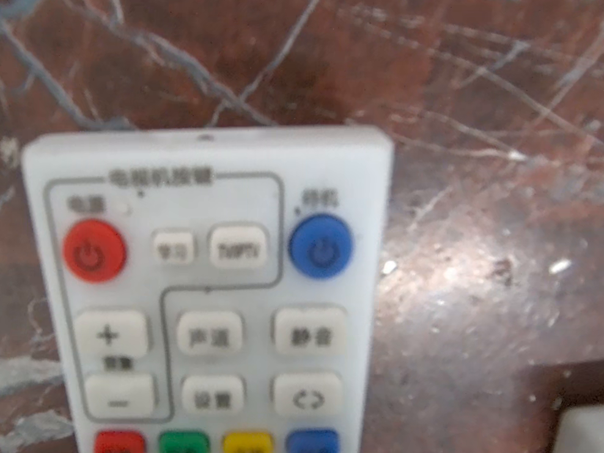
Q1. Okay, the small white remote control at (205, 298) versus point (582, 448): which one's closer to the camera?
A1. That's the small white remote control at (205, 298).

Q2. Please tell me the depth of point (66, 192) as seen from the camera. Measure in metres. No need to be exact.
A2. 0.05 m.

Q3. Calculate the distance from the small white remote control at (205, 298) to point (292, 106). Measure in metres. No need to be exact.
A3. Straight line: 0.03 m.

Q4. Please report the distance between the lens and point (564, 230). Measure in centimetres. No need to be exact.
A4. Its depth is about 8 cm.

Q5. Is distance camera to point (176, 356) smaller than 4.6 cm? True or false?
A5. false

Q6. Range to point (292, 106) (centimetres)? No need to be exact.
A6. I'd say 7 cm.

